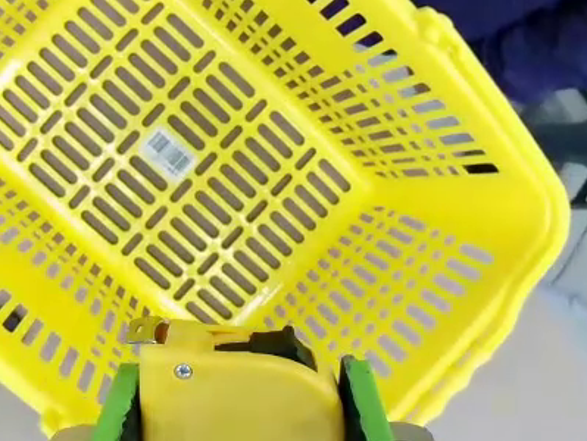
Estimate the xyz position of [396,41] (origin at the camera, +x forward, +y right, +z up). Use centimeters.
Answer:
(24.5, 5.1, 8.6)

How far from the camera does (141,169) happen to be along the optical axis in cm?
38.7

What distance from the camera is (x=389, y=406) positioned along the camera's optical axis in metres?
0.262

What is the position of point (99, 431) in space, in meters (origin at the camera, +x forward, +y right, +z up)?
(0.103, -0.041, -0.046)

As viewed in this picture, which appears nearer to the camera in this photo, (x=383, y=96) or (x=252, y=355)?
(x=252, y=355)

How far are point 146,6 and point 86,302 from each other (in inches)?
8.60

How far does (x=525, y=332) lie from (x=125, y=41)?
1.495 feet

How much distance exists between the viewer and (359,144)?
1.252 ft

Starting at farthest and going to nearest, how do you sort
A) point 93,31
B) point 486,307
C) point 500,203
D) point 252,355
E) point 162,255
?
point 162,255, point 93,31, point 500,203, point 486,307, point 252,355

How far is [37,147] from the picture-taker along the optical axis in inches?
14.22

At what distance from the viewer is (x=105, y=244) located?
0.385m

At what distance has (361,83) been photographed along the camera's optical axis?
11.87 inches

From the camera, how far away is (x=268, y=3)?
0.968 feet

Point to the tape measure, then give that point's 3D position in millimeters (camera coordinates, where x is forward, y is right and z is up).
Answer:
(237, 427), at (121, -13, -50)

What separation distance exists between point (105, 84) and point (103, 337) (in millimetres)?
188

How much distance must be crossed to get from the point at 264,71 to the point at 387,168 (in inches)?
4.56

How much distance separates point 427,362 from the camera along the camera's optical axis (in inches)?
10.50

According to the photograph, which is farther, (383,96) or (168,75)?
(168,75)
